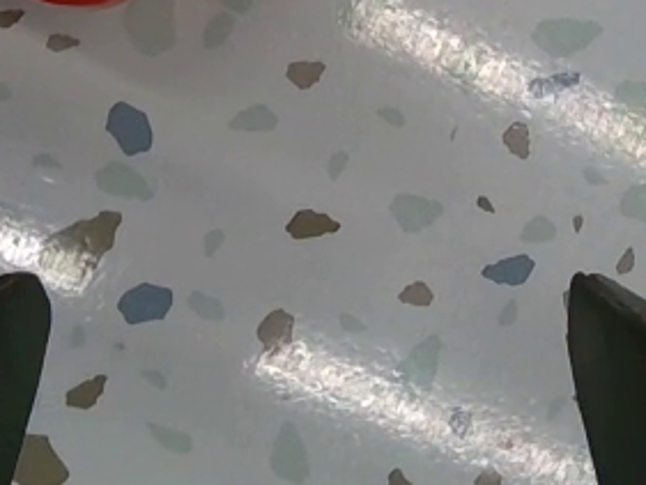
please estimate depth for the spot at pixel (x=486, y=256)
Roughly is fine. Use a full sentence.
Seen from the camera, the spot at pixel (x=486, y=256) lies at a depth of 27 centimetres.
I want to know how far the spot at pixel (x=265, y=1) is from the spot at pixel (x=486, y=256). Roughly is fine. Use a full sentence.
The spot at pixel (x=486, y=256) lies at a distance from the spot at pixel (x=265, y=1) of about 10 centimetres.
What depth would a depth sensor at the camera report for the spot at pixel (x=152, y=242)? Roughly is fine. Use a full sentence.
The camera is separated from the spot at pixel (x=152, y=242) by 26 centimetres.
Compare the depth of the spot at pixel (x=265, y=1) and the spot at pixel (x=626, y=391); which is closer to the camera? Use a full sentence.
Checking the spot at pixel (x=265, y=1) against the spot at pixel (x=626, y=391), the one with less depth is the spot at pixel (x=626, y=391).
